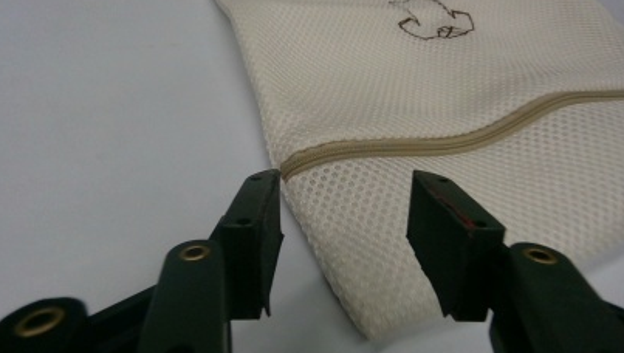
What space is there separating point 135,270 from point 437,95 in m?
0.20

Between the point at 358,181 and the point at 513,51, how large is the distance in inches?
7.40

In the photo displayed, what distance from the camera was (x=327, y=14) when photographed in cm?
26.7

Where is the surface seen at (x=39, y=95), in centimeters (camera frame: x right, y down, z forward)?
(-15.8, -4.7, 19.3)

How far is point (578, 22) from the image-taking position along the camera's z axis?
11.34 inches

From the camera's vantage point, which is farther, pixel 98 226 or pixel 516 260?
pixel 98 226

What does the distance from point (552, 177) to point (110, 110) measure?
24.7 cm

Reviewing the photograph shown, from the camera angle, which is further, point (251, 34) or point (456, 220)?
point (251, 34)

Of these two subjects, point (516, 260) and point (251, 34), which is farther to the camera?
point (251, 34)

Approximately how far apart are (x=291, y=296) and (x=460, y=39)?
237 millimetres

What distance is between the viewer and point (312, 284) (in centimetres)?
13.9

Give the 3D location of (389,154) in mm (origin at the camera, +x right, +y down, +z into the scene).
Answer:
(43, -12, 185)

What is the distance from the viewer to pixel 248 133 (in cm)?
18.5

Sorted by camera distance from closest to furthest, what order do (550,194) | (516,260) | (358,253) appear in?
1. (516,260)
2. (358,253)
3. (550,194)

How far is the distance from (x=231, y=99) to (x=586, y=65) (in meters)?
0.26

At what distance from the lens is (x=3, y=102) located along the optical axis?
18.7cm

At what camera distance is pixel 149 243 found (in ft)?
0.46

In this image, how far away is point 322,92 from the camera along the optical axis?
0.22 meters

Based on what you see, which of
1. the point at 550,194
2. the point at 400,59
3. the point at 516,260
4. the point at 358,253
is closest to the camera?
the point at 516,260

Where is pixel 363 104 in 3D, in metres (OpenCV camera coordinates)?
(0.032, -0.046, 0.212)

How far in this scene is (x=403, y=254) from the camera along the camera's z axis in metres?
0.14

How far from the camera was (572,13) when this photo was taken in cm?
29.5

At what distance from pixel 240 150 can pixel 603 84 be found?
9.77 inches
